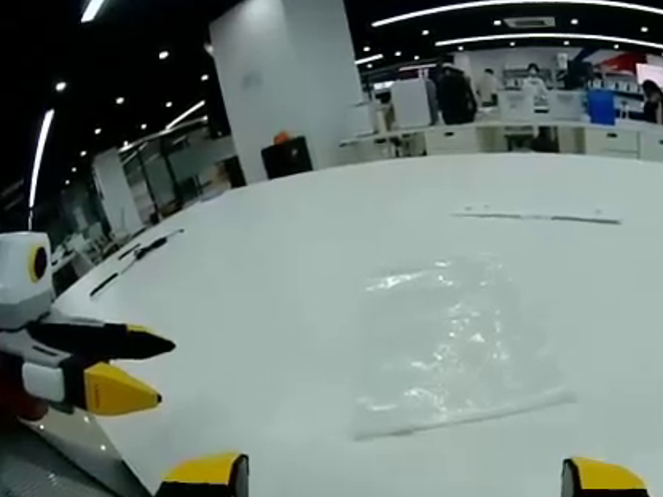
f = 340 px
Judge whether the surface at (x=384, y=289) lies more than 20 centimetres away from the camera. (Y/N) Y.
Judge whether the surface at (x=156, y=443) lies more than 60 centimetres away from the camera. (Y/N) N.
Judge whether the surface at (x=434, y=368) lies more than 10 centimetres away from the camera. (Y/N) Y.
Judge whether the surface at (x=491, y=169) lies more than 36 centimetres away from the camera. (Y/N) Y.
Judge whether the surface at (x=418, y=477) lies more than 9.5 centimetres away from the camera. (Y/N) Y.
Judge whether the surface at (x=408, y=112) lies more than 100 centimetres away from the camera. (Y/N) Y.
